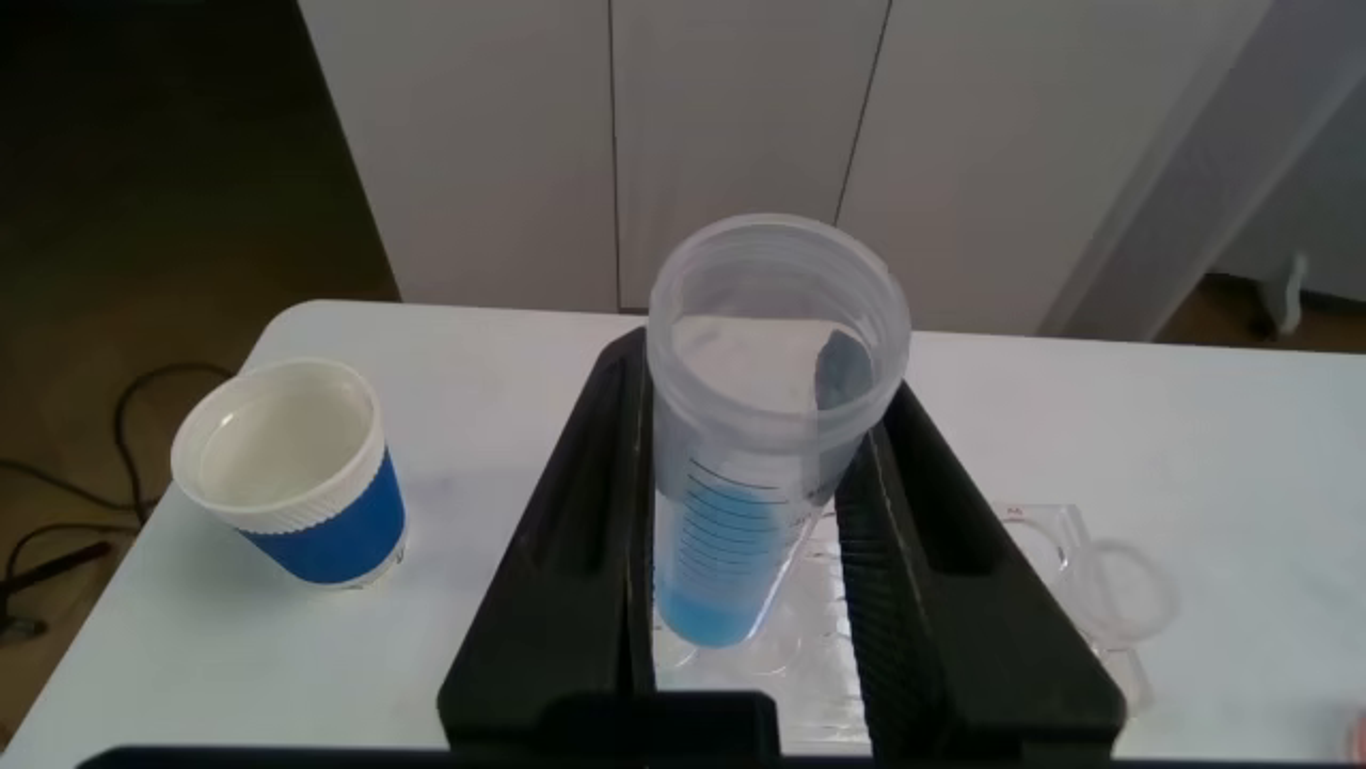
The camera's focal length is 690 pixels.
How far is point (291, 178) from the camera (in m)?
1.804
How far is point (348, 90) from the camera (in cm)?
93.2
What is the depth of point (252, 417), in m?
0.284
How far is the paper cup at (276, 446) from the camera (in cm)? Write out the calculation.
Physical span ≈ 9.7 cm
Opposite edges: (258, 368), (310, 582)
Apparent span = √((310 - 258)² + (582 - 368)²) = 220 px
Depth = focal length · physical span / apparent span = 690 · 9.7 / 220 = 30.4 cm
